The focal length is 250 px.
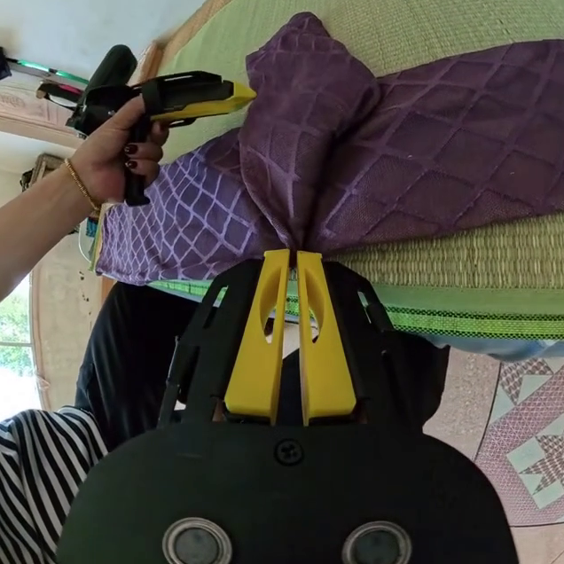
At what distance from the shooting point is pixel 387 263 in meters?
0.221

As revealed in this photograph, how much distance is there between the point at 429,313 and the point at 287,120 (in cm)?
25.2

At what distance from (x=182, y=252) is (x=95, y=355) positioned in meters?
0.390

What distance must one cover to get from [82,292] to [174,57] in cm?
363.1

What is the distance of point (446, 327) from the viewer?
0.605 ft

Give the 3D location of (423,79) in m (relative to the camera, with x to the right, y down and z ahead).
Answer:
(0.152, -0.213, 0.183)

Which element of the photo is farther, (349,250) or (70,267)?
(70,267)

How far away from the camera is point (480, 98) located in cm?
14.6

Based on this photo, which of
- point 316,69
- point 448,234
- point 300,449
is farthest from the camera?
point 316,69

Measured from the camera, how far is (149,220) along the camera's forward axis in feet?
1.819

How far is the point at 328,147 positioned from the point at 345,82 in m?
0.087

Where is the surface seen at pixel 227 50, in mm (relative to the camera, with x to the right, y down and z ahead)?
(-148, -608, 469)

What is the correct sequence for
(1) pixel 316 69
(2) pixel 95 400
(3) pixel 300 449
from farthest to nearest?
1. (2) pixel 95 400
2. (1) pixel 316 69
3. (3) pixel 300 449

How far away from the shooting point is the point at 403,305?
0.688ft

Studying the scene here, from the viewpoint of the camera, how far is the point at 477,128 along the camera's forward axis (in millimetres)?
153

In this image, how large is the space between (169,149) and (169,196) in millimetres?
287

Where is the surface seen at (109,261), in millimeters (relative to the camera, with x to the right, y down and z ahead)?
(-683, -71, 843)

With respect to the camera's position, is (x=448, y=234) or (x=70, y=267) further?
(x=70, y=267)

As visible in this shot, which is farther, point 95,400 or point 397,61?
point 95,400

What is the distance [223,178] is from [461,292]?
12.80 inches

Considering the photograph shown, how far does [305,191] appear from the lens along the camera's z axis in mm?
243

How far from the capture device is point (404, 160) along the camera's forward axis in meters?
0.197

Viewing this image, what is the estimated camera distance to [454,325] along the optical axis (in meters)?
0.180
